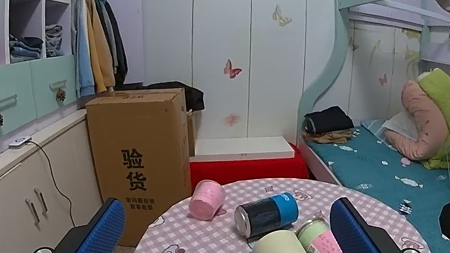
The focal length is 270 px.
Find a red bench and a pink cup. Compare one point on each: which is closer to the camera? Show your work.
Red bench: at (249, 167), depth ~ 160.2 cm
Pink cup: at (206, 200), depth ~ 52.1 cm
Compare the depths: 52.1 < 160.2
Closer to the camera: pink cup
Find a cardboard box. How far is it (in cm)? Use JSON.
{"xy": [141, 163], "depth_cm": 118.9}
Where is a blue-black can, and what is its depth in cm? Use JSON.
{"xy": [266, 215], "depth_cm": 46.2}
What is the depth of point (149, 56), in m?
1.739
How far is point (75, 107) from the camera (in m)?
1.192
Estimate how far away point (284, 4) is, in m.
1.698
